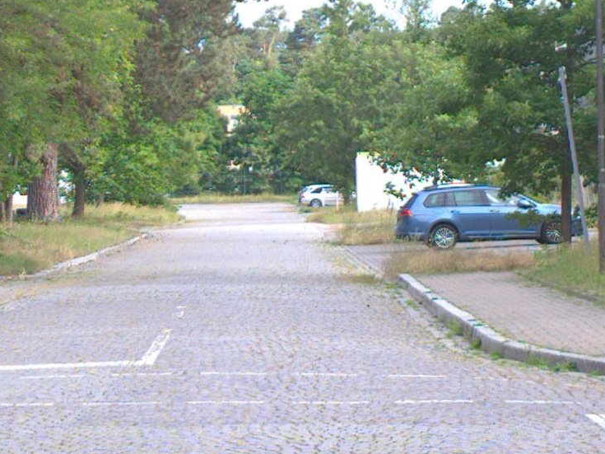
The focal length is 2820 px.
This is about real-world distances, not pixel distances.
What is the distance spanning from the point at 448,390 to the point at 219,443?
4.86 metres

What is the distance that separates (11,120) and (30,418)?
31.1m

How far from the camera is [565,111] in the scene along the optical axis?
145 feet

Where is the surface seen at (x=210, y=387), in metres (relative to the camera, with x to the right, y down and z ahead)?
(-0.68, 1.17, 20.78)

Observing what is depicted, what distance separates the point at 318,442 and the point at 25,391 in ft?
15.8

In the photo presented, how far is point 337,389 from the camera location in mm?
20718

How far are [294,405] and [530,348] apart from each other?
21.7ft

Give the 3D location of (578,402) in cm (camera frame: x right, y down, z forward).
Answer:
(191, 121, 1977)

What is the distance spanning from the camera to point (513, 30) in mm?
44145

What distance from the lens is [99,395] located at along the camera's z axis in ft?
65.8

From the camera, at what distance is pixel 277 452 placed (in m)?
15.5

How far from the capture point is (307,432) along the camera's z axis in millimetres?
16840

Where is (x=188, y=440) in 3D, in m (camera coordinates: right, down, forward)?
(-0.66, 1.23, 16.34)

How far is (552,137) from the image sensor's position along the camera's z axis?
44.7 metres

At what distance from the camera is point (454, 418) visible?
705 inches

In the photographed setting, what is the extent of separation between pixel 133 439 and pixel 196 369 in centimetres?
635

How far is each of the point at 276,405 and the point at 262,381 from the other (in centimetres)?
209

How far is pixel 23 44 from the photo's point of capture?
48.8 metres
